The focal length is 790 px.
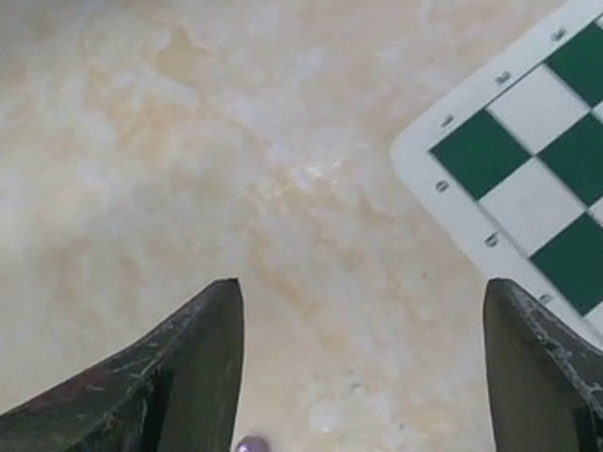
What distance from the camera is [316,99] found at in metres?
0.422

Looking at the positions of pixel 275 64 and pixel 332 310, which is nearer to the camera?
pixel 332 310

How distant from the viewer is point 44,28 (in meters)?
0.489

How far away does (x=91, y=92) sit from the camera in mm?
464

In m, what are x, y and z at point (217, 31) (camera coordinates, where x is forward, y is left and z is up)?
(0.454, 0.047, 0.111)

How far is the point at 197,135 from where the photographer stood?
436 millimetres

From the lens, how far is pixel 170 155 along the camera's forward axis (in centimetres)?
43.7

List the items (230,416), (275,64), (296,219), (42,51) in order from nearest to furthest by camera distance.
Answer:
(230,416) → (296,219) → (275,64) → (42,51)

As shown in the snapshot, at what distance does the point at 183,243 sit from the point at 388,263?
109 mm

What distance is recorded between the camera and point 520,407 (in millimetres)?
113

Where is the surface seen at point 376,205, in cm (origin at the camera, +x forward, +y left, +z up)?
(39.5, -3.8, 1.1)

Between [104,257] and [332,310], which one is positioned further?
[104,257]

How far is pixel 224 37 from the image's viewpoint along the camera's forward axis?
45.1 centimetres

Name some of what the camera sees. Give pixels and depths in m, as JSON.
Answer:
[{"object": "green-and-white chessboard mat", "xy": [562, 110], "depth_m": 0.381}]

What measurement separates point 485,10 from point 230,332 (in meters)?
0.326

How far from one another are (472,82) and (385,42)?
2.16 inches

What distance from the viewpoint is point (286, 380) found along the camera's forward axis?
382mm

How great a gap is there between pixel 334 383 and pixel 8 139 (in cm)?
24.1
